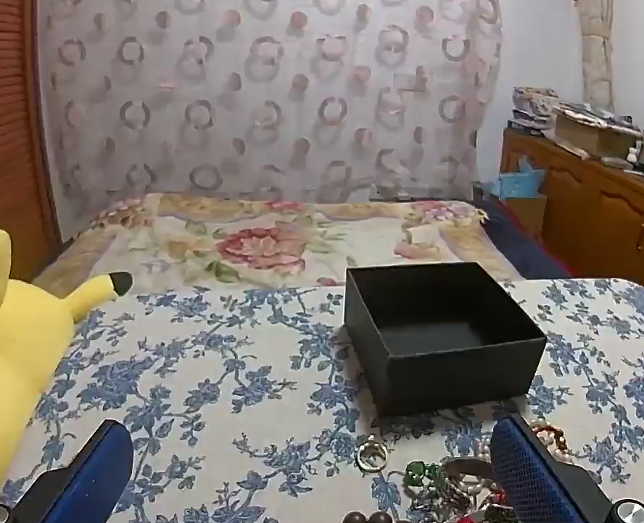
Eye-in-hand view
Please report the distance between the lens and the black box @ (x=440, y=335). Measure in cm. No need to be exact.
Roughly 40 centimeters.
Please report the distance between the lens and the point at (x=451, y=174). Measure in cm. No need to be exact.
Roughly 229 centimeters.
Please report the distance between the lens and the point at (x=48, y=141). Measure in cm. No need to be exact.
Roughly 192 centimeters.
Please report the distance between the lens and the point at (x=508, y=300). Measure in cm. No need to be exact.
Roughly 35 centimeters.
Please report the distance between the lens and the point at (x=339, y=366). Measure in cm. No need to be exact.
Roughly 35 centimeters.
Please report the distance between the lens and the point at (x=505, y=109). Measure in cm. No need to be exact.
Roughly 222 centimeters.
